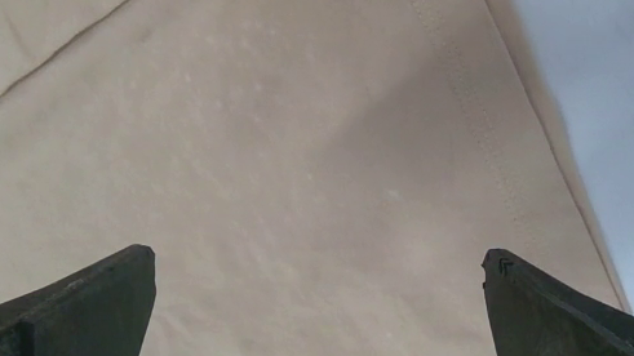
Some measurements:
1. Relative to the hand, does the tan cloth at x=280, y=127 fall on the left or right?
Left
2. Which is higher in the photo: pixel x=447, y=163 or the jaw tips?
Pixel x=447, y=163
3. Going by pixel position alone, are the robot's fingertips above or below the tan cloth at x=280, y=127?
Below
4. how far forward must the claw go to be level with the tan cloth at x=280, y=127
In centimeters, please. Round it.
About 8 cm
